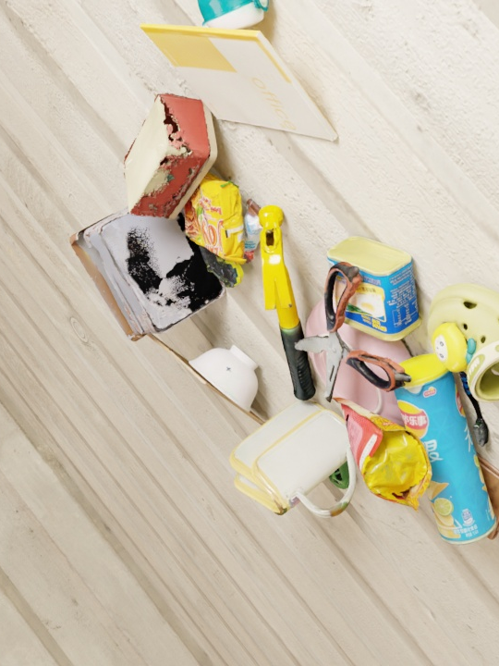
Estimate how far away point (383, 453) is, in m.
0.94
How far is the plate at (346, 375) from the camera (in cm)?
104.9
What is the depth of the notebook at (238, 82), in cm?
88.6
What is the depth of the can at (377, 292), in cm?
91.5
